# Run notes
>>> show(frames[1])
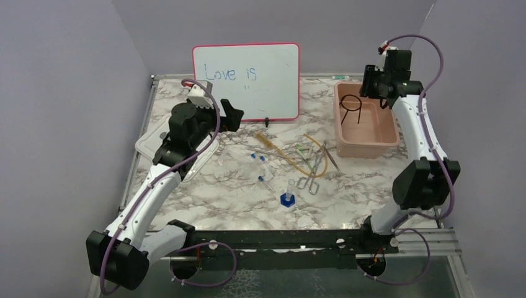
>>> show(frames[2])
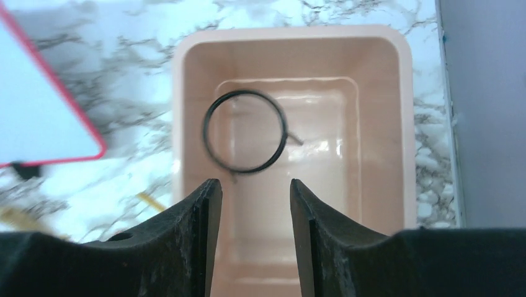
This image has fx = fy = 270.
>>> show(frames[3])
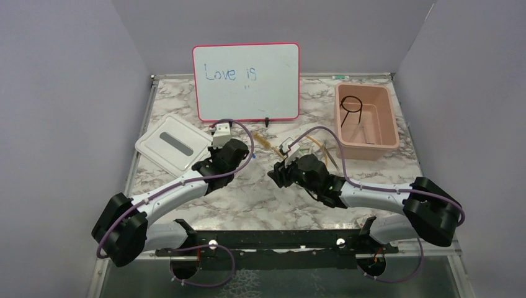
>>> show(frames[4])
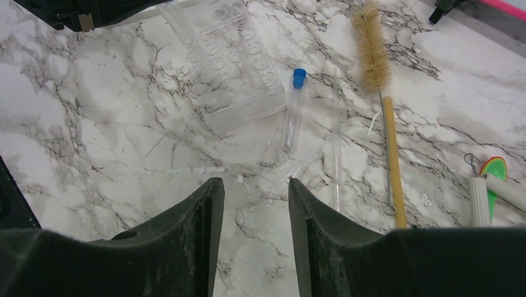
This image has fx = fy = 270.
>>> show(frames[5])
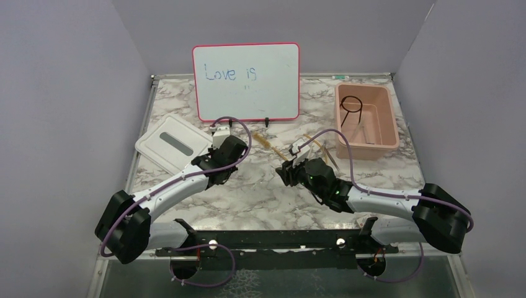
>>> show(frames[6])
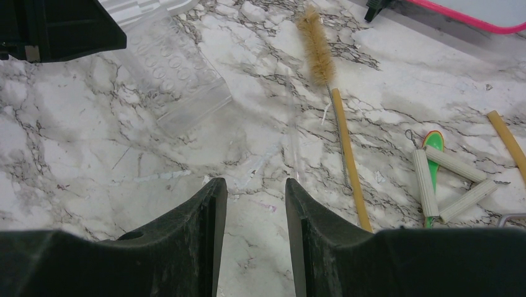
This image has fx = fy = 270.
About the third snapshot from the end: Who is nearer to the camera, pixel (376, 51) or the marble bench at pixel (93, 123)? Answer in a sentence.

From the camera's viewpoint, the closer of pixel (376, 51) and the marble bench at pixel (93, 123) is pixel (376, 51).

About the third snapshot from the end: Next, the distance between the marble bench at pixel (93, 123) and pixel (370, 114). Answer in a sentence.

In the real scene, the marble bench at pixel (93, 123) and pixel (370, 114) are separated by 29.1 centimeters, point to point.

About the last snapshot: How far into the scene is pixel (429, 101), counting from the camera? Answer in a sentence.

Relative to the camera, pixel (429, 101) sits at a depth of 26.2 centimeters.

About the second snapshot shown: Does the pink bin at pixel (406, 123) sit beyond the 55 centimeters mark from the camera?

no

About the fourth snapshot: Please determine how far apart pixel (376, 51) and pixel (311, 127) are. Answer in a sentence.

Taking depth into account, pixel (376, 51) and pixel (311, 127) are 9.4 centimeters apart.

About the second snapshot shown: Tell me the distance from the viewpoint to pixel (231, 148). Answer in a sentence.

The depth of pixel (231, 148) is 38.4 centimeters.

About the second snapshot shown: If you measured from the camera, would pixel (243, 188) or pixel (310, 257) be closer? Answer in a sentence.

When pixel (243, 188) and pixel (310, 257) are compared by distance to the camera, the closer is pixel (310, 257).

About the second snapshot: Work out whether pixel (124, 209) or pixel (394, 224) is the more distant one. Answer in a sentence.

Comparing how far pixel (124, 209) and pixel (394, 224) are from the camera, the farther is pixel (124, 209).

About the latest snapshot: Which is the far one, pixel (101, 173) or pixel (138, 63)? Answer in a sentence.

Of pixel (101, 173) and pixel (138, 63), the more distant from the viewpoint is pixel (138, 63).

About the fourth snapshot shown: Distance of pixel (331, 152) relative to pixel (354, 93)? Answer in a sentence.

The distance from pixel (354, 93) to pixel (331, 152) is 6.4 centimeters.

